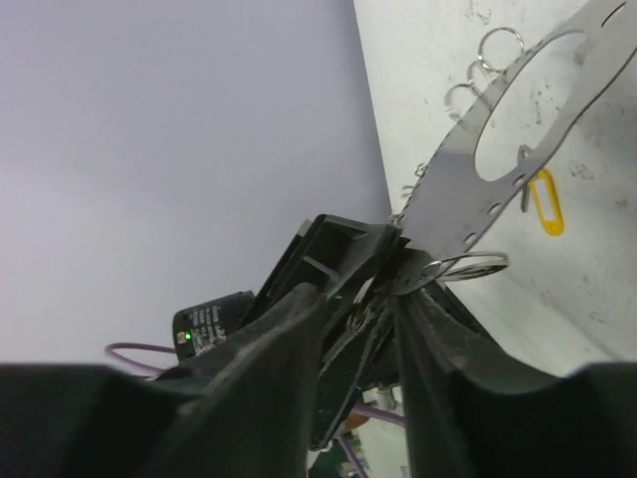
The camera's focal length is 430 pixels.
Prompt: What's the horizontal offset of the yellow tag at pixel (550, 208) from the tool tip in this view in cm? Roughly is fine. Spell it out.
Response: Thirteen centimetres to the right

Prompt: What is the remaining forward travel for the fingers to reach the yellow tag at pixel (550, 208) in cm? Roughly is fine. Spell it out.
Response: Twelve centimetres

